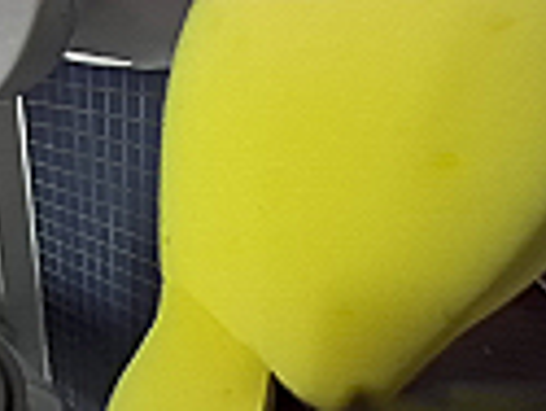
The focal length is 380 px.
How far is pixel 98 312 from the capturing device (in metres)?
1.008

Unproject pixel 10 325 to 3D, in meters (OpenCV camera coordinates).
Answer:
(-0.749, 0.344, 1.027)

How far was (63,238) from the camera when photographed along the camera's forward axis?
3.268 feet

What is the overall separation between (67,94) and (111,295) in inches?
20.05

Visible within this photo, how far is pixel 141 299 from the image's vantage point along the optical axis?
915 mm

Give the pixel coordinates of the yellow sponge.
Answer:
(377, 198)

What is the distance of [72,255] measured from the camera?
0.997 metres

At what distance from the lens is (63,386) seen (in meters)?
1.164

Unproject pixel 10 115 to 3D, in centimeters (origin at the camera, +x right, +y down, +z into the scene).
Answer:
(-66.3, -22.7, 91.5)

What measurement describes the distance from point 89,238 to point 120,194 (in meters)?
0.185

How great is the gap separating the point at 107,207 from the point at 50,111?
276 mm

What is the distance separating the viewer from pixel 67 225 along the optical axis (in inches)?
38.31

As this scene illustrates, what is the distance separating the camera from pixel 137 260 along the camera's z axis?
0.885 metres

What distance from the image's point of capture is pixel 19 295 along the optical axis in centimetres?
103.4

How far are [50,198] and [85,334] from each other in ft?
1.328
